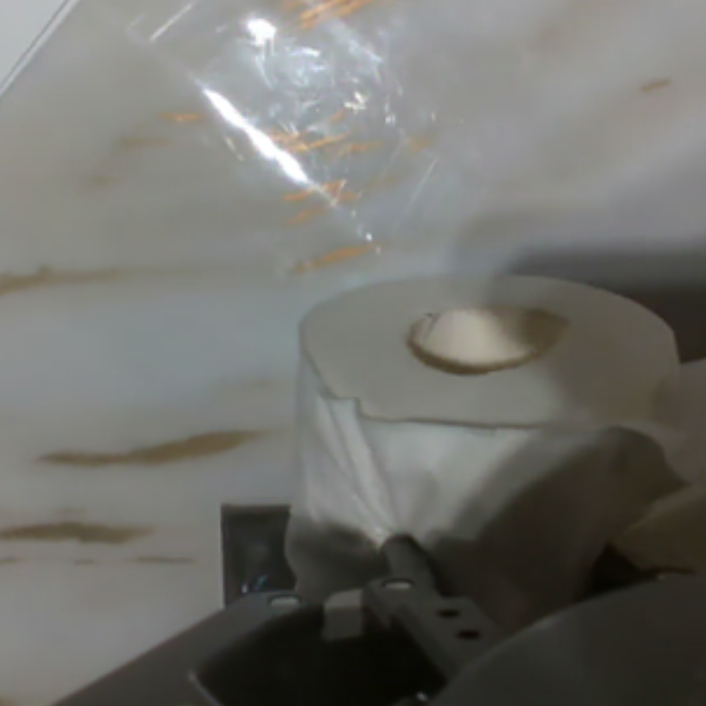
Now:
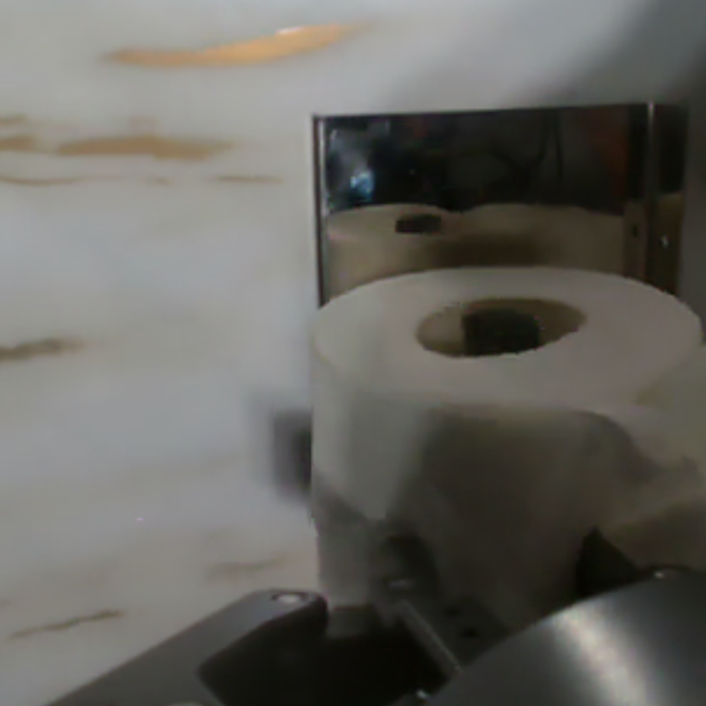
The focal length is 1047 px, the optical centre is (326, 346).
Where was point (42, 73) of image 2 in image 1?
out of view
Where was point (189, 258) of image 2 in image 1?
[112, 630]
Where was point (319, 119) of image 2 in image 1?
[225, 514]
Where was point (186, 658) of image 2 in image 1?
on the gripper
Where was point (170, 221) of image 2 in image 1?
[95, 598]
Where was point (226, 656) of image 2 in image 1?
on the gripper
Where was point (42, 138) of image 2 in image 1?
out of view
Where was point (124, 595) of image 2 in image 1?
out of view
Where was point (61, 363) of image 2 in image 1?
out of view
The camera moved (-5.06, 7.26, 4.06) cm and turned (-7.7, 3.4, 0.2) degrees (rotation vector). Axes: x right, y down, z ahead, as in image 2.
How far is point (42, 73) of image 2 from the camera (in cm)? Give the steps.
Match in image 1: out of view, so can't triangulate
Estimated depth ≈ 29.6 cm
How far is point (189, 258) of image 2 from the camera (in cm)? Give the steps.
Match in image 1: (112, 630)
Lens distortion: small
Without the rotation = (112, 630) rotated by (7.7, -3.4, -0.2) degrees = (54, 487)
Disparity in y = 487 − 258 = 229 px
Pixels from centre = 487 − 346 = 141 px
Depth = (focal length × move down − pixels from centre × move ahead) / disparity = (1047 × 7.26 − 141 × 4.06) / 229 = (7601.22 − 572.46) / 229 = 7028.76 / 229 = 30.7 cm
